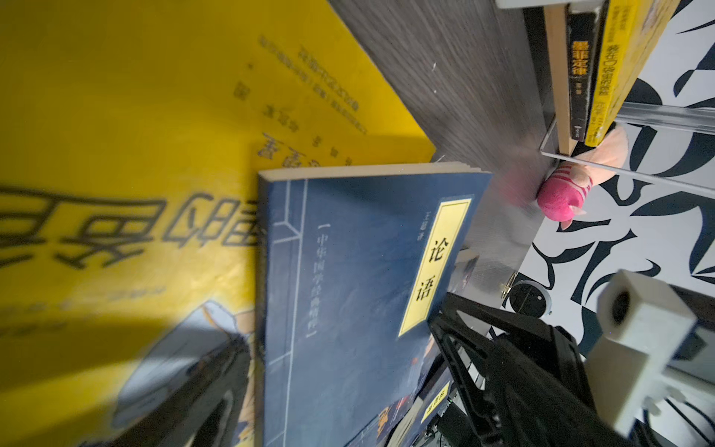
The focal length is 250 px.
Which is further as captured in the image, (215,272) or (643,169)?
(643,169)

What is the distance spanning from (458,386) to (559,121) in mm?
258

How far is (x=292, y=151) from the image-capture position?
3.03 inches

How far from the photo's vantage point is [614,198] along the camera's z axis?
65.1 cm

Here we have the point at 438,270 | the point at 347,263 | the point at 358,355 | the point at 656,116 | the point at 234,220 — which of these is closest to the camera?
the point at 234,220

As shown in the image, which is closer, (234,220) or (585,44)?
(234,220)

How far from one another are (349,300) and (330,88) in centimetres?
8.1

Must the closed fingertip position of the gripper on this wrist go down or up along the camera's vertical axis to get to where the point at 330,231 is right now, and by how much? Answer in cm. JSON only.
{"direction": "up", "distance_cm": 4.5}

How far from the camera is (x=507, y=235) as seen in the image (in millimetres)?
424

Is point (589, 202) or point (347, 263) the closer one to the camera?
point (347, 263)

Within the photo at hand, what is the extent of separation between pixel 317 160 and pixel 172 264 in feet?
0.161

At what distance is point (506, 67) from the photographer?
0.630 feet

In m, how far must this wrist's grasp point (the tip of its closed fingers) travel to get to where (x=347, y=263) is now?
0.034

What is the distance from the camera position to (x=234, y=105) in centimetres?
6.1

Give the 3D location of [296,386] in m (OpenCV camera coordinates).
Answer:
(-0.031, 0.072, 0.111)

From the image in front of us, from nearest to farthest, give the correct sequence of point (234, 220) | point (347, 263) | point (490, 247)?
point (234, 220)
point (347, 263)
point (490, 247)

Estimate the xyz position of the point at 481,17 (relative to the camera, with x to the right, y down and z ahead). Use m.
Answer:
(0.067, -0.108, 0.146)

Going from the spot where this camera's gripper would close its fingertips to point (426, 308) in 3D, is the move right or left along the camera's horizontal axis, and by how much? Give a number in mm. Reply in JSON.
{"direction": "right", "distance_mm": 43}

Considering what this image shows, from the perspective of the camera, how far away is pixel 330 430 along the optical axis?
0.151 metres

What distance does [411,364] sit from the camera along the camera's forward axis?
206mm

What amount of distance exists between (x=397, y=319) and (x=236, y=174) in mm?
123

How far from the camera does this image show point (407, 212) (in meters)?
0.113

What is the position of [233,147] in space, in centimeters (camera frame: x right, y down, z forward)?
(-3.4, -1.6, 6.4)

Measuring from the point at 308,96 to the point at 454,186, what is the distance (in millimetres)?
86

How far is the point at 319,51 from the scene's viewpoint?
2.77 inches

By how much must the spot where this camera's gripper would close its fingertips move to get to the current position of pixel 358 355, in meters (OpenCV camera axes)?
(-0.004, 0.022, 0.044)

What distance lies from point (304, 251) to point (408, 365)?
165 millimetres
